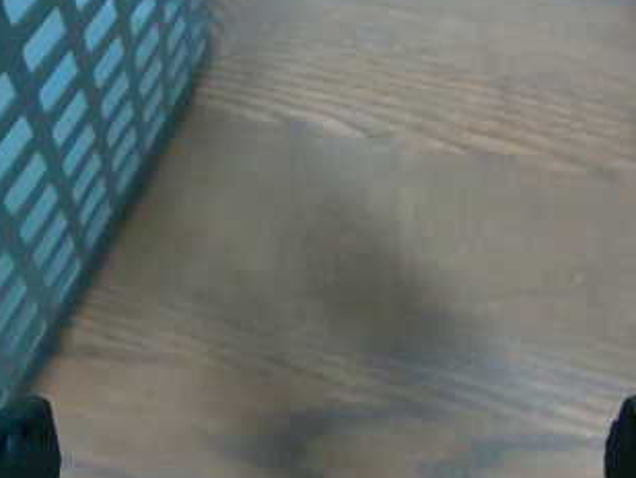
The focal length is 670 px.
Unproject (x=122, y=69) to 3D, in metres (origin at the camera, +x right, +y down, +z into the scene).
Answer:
(-0.095, -0.083, 0.322)

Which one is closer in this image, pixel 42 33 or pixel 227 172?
pixel 42 33

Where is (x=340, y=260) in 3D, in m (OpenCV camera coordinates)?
(0.014, 0.013, 0.417)

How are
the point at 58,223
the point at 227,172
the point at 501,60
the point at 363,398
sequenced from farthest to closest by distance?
the point at 501,60 > the point at 227,172 > the point at 363,398 > the point at 58,223

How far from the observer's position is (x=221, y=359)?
1.255 ft

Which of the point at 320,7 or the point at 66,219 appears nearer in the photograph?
the point at 66,219

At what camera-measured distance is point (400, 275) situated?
1.353ft

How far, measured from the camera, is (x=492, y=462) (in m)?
0.358

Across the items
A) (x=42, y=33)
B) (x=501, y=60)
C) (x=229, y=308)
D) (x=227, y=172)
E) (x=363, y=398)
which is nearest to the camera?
(x=42, y=33)

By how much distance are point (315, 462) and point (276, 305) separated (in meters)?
0.092

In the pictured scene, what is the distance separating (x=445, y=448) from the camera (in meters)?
0.361

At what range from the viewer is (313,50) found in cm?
50.8

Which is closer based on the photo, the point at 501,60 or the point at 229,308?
the point at 229,308

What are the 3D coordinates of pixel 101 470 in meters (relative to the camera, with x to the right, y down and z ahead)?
(-0.111, 0.118, 0.352)

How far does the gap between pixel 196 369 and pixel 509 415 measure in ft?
0.572

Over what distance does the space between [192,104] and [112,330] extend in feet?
0.578

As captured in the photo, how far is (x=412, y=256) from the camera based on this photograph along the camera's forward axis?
0.419m

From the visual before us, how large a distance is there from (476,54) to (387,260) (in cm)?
20.0

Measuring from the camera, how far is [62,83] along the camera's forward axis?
0.891 feet

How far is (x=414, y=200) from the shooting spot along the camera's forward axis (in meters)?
0.439

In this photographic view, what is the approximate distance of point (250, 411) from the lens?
0.368m

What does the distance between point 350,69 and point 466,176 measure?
125 millimetres

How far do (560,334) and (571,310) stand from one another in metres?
0.019
